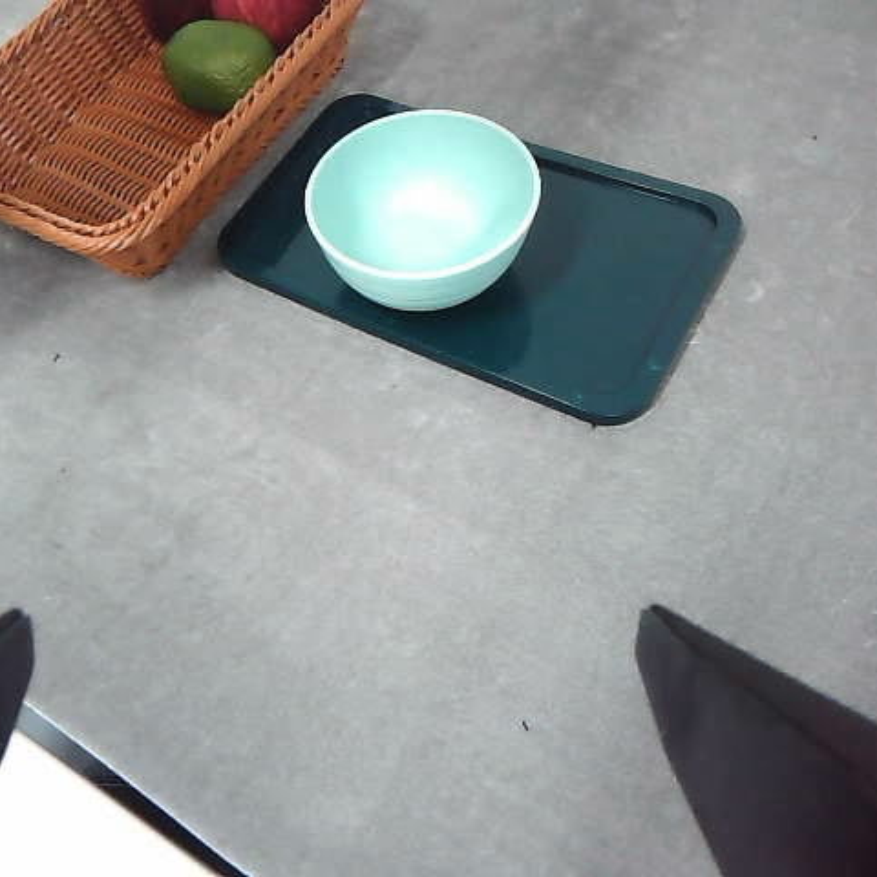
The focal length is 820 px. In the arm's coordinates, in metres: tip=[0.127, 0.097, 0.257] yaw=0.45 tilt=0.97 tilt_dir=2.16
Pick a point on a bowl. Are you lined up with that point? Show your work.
Bowl: pixel (424, 205)
Spot straight below the gripper: (450, 853)
Error right in the image: about 0.010 m, after correcting for the viewing angle (in raw pixels, the point is left of the landing spot)
Error up in the image: about 0.331 m
Image right, in the arm's axes = (cos(yaw), sin(yaw)) = (cos(0.45), sin(0.45)) = (0.900, 0.435)
Image up, in the arm's axes = (-sin(yaw), cos(yaw)) = (-0.435, 0.900)
Move = error right * image right + error up * image up = 0.010 * (0.900, 0.435) + 0.331 * (-0.435, 0.900) = (-0.135, 0.302) m
Goal = tip + move = (0.127, 0.097) + (-0.135, 0.302) = (-0.008, 0.399) m
Distance to move = sqrt((-0.135)^2 + 0.302^2) = 0.331 m
Lined up (within 0.02 m)? 0.331 >= 0.02, so no
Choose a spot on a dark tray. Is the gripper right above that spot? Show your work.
Dark tray: pixel (612, 295)
Spot straight below the gripper: (450, 853)
Error right in the image: about 0.105 m
Error up in the image: about 0.267 m
Image right, in the arm's axes = (cos(yaw), sin(yaw)) = (cos(0.45), sin(0.45)) = (0.900, 0.435)
Image up, in the arm's axes = (-sin(yaw), cos(yaw)) = (-0.435, 0.900)
Move = error right * image right + error up * image up = 0.105 * (0.900, 0.435) + 0.267 * (-0.435, 0.900) = (-0.022, 0.286) m
Goal = tip + move = (0.127, 0.097) + (-0.022, 0.286) = (0.105, 0.383) m
Distance to move = sqrt((-0.022)^2 + 0.286^2) = 0.287 m
Lined up (within 0.02 m)? 0.287 >= 0.02, so no
